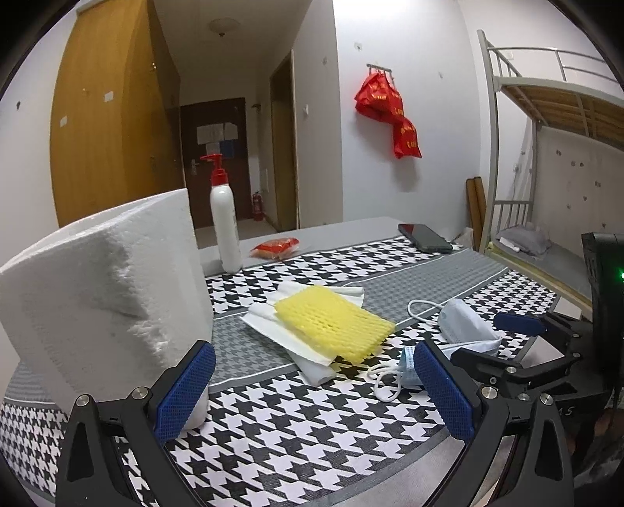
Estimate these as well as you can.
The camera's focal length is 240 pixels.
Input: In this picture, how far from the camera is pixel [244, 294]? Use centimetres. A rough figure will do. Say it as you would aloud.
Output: thirty-three centimetres
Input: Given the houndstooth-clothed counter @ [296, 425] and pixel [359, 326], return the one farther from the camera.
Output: pixel [359, 326]
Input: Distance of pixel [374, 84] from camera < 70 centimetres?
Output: no
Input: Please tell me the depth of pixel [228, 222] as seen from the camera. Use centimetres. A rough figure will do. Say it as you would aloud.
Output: thirty-six centimetres
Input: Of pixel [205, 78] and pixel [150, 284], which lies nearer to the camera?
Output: pixel [150, 284]
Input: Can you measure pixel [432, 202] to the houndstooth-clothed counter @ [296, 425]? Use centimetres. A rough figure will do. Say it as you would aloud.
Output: one hundred ninety-seven centimetres
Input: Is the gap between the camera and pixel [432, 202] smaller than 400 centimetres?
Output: yes
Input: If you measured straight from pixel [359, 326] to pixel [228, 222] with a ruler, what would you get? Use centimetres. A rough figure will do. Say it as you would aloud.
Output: twenty-six centimetres
